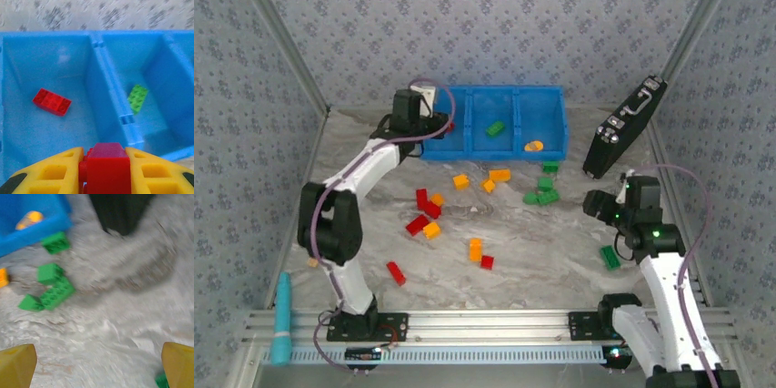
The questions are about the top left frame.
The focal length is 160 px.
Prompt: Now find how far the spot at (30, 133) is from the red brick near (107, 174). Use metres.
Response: About 0.246 metres.

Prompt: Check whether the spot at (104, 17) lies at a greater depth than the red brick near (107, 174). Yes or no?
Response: Yes.

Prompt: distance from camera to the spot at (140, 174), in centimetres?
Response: Approximately 6.1 centimetres.

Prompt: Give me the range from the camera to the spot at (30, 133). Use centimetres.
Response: 27.6 centimetres.

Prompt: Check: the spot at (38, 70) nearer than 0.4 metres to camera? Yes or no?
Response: Yes.

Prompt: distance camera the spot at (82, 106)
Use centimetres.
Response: Roughly 32.1 centimetres from the viewpoint.

